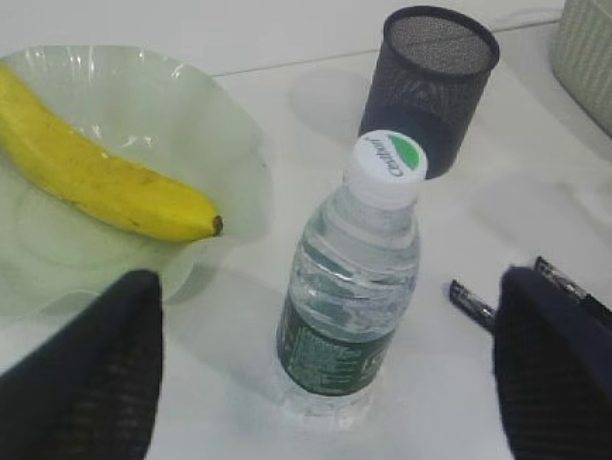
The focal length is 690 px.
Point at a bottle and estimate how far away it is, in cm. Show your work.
Position in the image: (351, 285)
Edges: (293, 260), (413, 286)
Size in the image = sqrt((413 - 293)^2 + (286 - 260)^2) = 123 px
True size ≈ 5.6 cm
Distance = focal length * true size / size in the image = 690 * 5.6 / 123 = 31.4 cm
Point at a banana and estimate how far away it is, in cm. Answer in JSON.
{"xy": [72, 168], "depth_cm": 43.6}
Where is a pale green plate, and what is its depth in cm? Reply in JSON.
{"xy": [23, 250], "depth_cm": 42.4}
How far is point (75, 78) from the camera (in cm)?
48.6
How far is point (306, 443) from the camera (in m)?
0.369
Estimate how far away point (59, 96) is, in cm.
48.2
